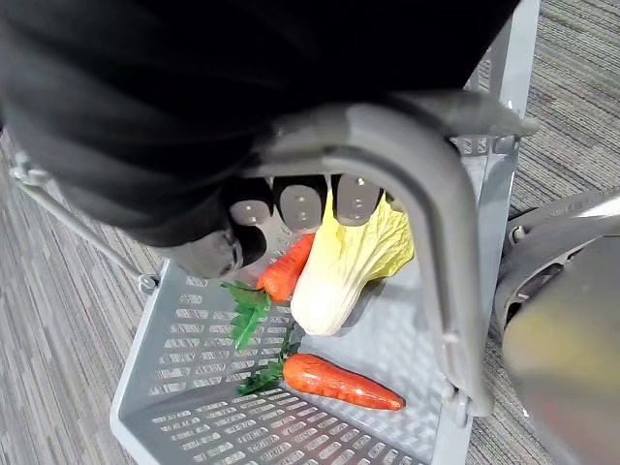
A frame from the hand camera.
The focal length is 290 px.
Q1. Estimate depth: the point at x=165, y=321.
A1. approx. 0.289 m

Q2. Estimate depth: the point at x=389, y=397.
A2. approx. 0.362 m

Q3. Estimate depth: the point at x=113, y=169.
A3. approx. 0.054 m

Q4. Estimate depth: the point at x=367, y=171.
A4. approx. 0.063 m

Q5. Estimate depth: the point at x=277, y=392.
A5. approx. 0.373 m

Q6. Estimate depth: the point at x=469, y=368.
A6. approx. 0.092 m

